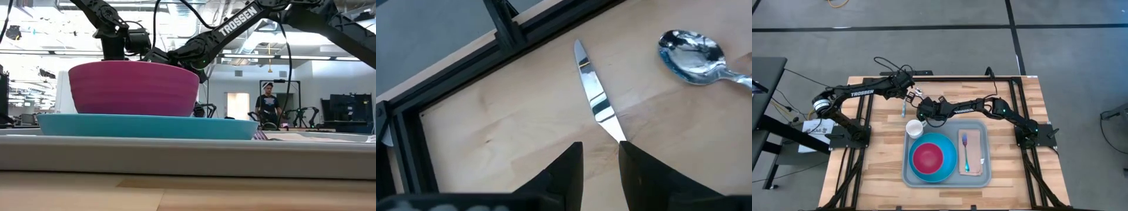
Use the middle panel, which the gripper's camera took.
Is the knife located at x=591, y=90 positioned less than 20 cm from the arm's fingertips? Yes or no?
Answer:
yes
